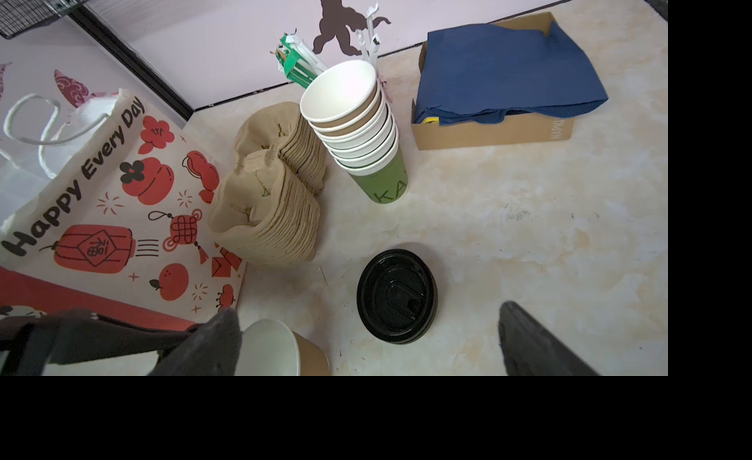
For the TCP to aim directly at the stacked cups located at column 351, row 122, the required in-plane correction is 2.0 centimeters to the left and 0.5 centimeters up.
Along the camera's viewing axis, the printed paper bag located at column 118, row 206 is 29.8 centimeters out.
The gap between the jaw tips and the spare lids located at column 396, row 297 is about 23.7 centimeters.
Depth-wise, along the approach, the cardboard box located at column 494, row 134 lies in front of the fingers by 29.6 centimeters.
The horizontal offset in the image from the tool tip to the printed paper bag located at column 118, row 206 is 27.8 centimeters to the left.
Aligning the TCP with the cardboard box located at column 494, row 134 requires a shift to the right.
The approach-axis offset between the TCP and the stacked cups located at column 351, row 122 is 19.6 centimeters.
